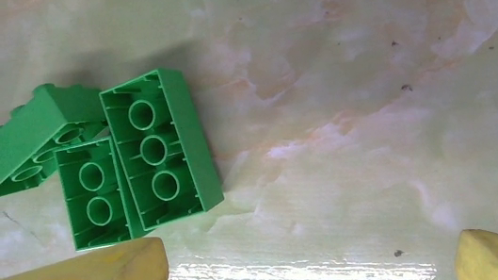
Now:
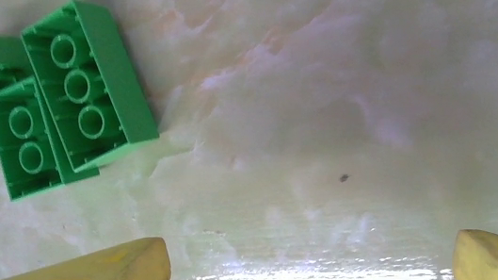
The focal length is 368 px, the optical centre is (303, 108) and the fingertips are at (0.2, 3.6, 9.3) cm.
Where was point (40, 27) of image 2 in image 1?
[120, 89]
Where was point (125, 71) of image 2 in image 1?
[197, 134]
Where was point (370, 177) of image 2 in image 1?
[423, 255]
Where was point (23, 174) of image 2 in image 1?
[90, 226]
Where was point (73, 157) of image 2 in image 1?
[145, 216]
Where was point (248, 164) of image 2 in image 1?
[307, 230]
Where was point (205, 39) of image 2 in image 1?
[276, 111]
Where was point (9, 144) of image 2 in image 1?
[77, 195]
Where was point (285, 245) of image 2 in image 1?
out of view
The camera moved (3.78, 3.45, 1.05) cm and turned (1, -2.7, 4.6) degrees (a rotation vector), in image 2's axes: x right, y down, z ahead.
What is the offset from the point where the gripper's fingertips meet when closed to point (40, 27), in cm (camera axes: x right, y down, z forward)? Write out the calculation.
Same point in image 1: (120, 89)
Lens distortion: small
Corrected for the turn = (120, 89) rotated by (-1, 2.7, -4.6) degrees = (141, 109)
Shift in x = 141 - 40 = 101 px
Pixels from centre = 141 - 303 = -162 px
Depth = (focal length * move right - pixels from centre * move ahead) / shift = (368 * 3.78 - (-162) * 1.05) / 101 = (1391.04 - (-170.1)) / 101 = 1561.14 / 101 = 15.5 cm
Right of the camera ~ -11.3 cm
Down from the camera ~ -3.4 cm
From the fingertips = (right, down, depth) - fingertips = (-11.3, -3.4, 15.5) - (0.2, 3.6, 9.3) = (-11.5, -7.0, 6.2) cm
Would closing now pinch that exact spot? no
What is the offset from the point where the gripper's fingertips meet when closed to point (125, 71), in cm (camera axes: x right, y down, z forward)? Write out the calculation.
Same point in image 1: (197, 134)
Lens distortion: small
Corrected for the turn = (197, 134) rotated by (-1, 2.7, -4.6) degrees = (218, 148)
Shift in x = 218 - 125 = 93 px
Pixels from centre = 218 - 303 = -85 px
Depth = (focal length * move right - pixels from centre * move ahead) / shift = (368 * 3.78 - (-85) * 1.05) / 93 = (1391.04 - (-89.25)) / 93 = 1480.29 / 93 = 15.9 cm
Right of the camera = (x - centre x) * depth / focal length = (125 - 303) * 15.9 / 368 = -7.7 cm
Down from the camera = (y - centre y) * depth / focal length = (71 - 108) * 15.9 / 368 = -1.6 cm
From the fingertips = (right, down, depth) - fingertips = (-7.7, -1.6, 15.9) - (0.2, 3.6, 9.3) = (-7.9, -5.2, 6.6) cm
Would closing now pinch that exact spot? no
